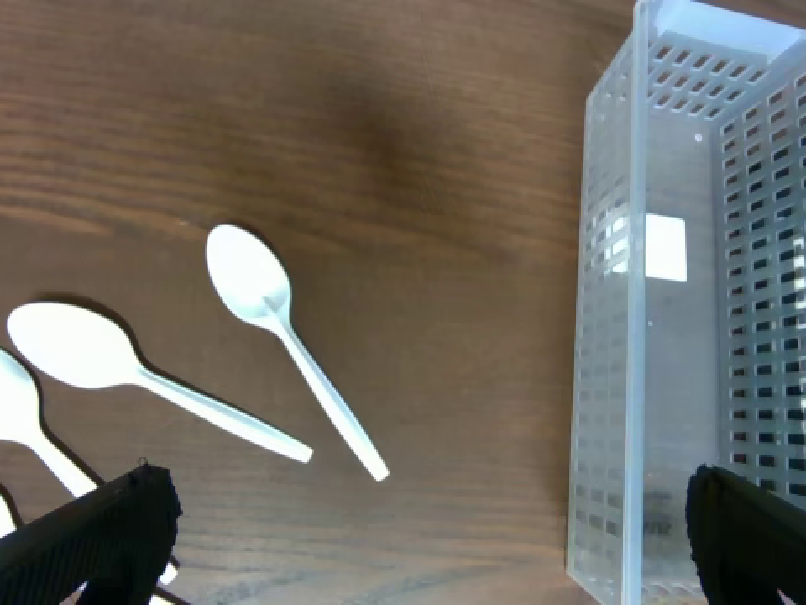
Input: Tell me if the white spoon @ (x=247, y=274) is further right than the fingers. Write 1 for yes and 0 for no.
Output: 0
Input: i need the depth for the white spoon @ (x=247, y=274)
A rough figure will do.
Output: 0.31 m
